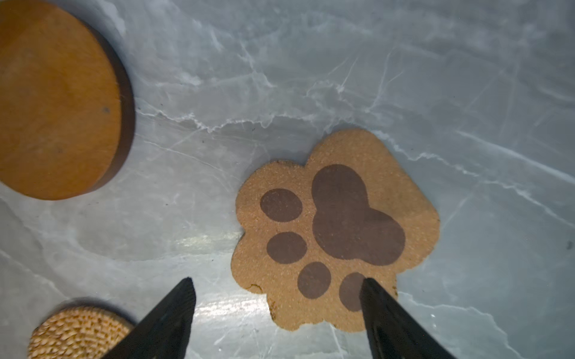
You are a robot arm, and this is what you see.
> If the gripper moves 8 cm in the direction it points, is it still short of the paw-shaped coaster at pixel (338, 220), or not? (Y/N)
N
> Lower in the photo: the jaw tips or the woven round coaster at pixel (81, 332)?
the woven round coaster at pixel (81, 332)
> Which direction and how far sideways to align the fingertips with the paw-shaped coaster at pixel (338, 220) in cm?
right 3.6
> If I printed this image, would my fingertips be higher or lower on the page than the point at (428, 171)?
lower
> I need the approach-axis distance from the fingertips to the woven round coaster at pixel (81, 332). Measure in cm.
2.4
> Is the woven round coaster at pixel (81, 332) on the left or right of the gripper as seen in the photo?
left
